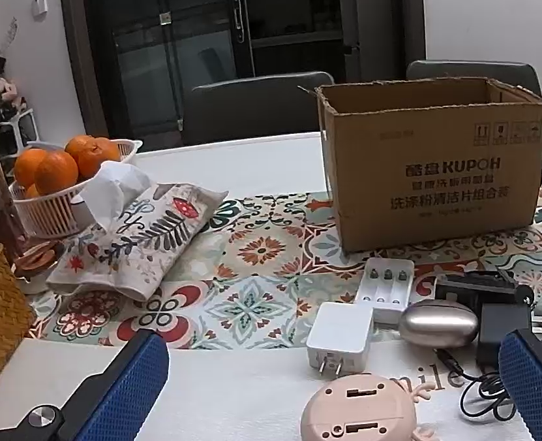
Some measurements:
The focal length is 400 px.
Is the point at (411, 66) less than 40 centimetres from the camera? (Y/N)

N.

The point at (41, 33) and the point at (351, 342): distance? Measure in centimetres.

I get 198.4 centimetres.

Distance between the point at (14, 322) and the point at (291, 252) please
Measure in centimetres.

My estimate is 32.0 centimetres.

What's the as-the-crow-flies distance from the point at (411, 66) to the point at (304, 347)? Measure in centimetres.

About 85.0 centimetres.

